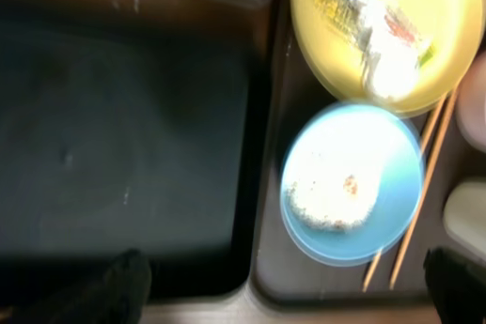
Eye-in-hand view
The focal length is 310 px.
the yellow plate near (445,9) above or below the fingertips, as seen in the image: above
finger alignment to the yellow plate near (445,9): right by 149 millimeters, up by 70 millimeters
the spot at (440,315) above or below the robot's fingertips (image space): below
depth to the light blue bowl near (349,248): 263 millimeters
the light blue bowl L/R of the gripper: right
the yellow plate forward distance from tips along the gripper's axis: 242 millimeters
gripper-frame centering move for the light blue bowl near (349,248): right by 55 millimeters, down by 116 millimeters
